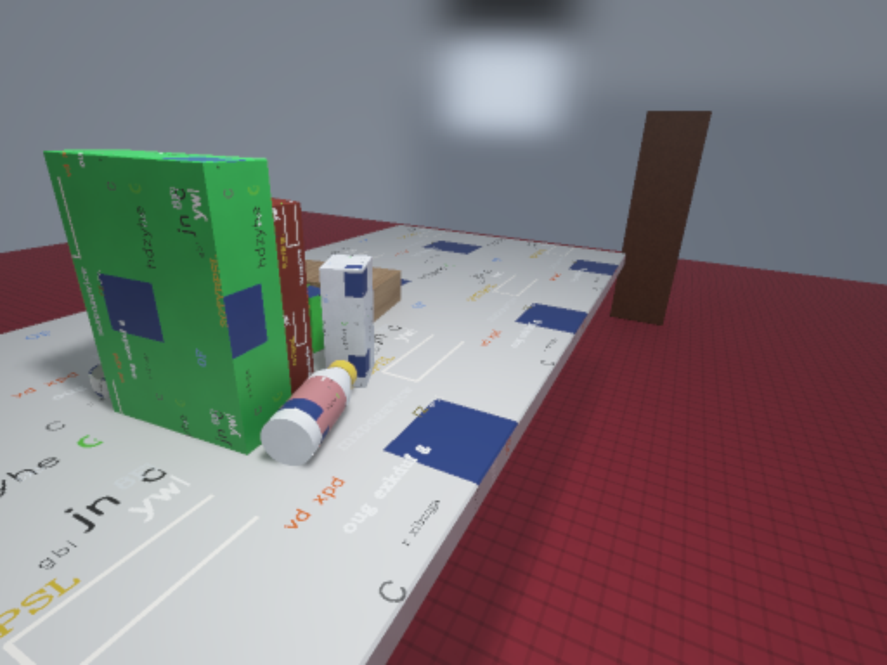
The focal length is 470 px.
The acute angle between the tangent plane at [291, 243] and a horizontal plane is 90°.
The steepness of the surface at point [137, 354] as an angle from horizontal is 90°.
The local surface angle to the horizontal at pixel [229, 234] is 90°.
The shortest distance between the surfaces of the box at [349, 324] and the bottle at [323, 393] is 0.8cm.
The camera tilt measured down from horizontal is 23°.
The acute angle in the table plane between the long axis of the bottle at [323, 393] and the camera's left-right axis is 80°.
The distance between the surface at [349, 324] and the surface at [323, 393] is 9.0cm.
